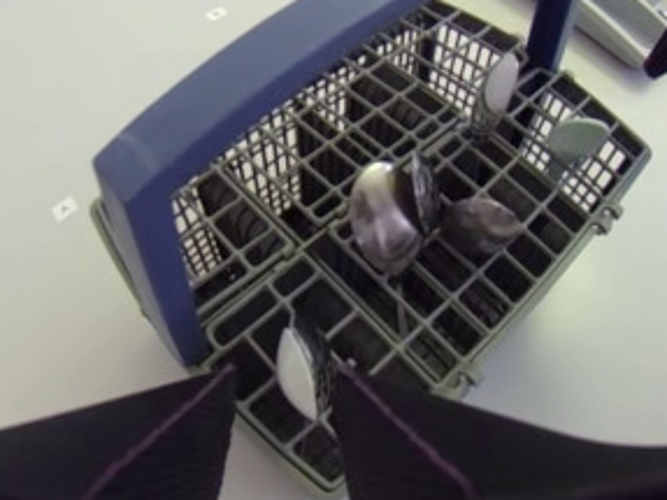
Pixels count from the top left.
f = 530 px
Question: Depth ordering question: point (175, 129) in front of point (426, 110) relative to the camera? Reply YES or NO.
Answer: YES

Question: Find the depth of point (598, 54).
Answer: 43.3 centimeters

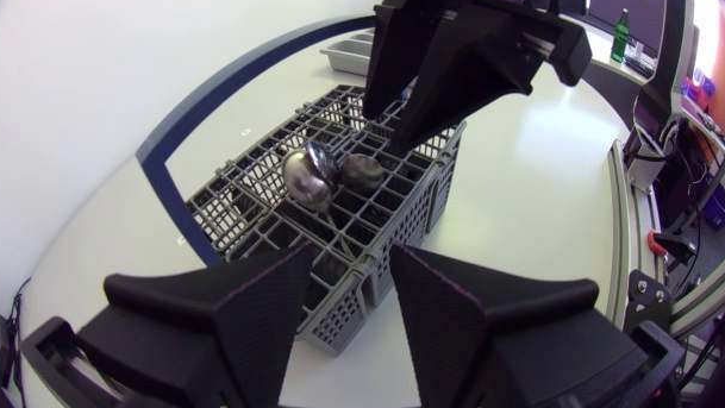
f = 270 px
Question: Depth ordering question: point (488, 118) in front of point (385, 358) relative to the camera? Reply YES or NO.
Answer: NO

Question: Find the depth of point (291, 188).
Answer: 15.5 centimeters

